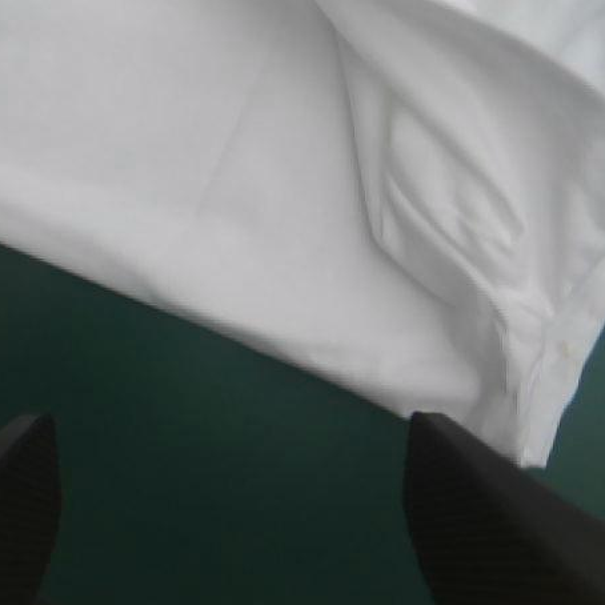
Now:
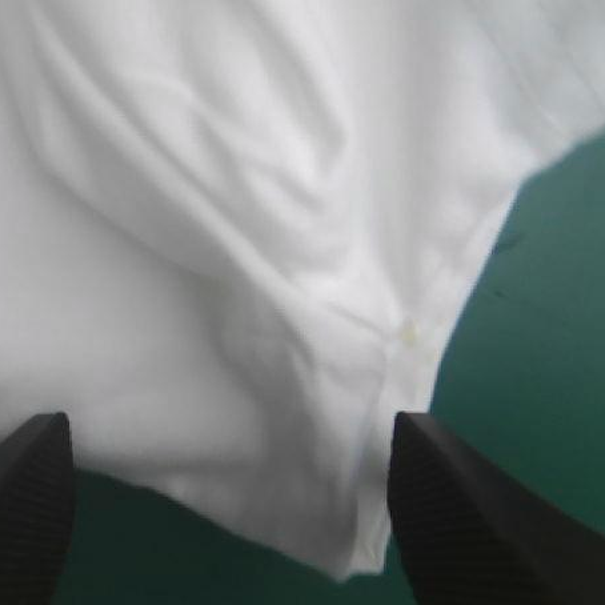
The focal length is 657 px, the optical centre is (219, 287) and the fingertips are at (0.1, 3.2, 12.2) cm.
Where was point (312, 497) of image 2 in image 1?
[504, 404]
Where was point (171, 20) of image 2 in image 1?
[450, 181]
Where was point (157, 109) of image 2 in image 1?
[442, 218]
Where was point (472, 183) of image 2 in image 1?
[584, 249]
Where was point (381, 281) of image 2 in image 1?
[545, 295]
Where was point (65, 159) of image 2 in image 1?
[392, 240]
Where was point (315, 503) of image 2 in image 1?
[505, 408]
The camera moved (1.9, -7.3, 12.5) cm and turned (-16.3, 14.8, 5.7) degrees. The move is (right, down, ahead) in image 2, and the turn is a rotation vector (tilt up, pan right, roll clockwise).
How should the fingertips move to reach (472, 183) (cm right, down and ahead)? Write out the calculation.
In image 1: (584, 249)
Lens distortion: small
Corrected for the turn = (584, 249) rotated by (16.3, -14.8, -5.7) degrees = (386, 39)
Disparity in y = 39 − 183 = -144 px
Pixels from centre = 39 − 287 = -248 px
Depth = (focal length × move down − pixels from centre × move ahead) / disparity = (657 × (-7.3) − (-248) × 12.5) / (-144) = (-4796.1 − (-3100)) / (-144) = -1696.1 / (-144) = 11.8 cm
Right of the camera = (x − centre x) × depth / focal length = (472 − 219) × 11.8 / 657 = 4.5 cm
Down from the camera = (y − centre y) × depth / focal length = (183 − 287) × 11.8 / 657 = -1.9 cm
Offset = (right, down, depth) − fingertips = (4.5, -1.9, 11.8) − (0.1, 3.2, 12.2) = (4.4, -5.1, -0.4) cm
Between the fingers? no
